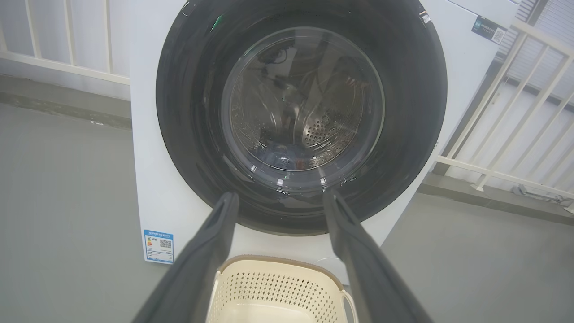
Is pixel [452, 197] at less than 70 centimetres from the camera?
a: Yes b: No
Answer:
b
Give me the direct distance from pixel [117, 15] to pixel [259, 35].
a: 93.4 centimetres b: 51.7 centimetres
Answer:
a
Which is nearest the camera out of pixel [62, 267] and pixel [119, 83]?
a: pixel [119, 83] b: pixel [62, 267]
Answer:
b
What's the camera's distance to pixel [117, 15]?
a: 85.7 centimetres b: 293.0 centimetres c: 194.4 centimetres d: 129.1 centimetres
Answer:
a
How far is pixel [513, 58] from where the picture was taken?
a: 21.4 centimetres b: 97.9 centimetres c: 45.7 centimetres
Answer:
b
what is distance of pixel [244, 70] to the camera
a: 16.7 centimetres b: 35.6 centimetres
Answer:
b
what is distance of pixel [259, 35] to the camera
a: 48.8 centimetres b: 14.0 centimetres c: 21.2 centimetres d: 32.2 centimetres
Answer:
d
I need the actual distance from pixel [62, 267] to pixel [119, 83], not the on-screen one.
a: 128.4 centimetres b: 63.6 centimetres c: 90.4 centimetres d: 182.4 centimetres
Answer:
c
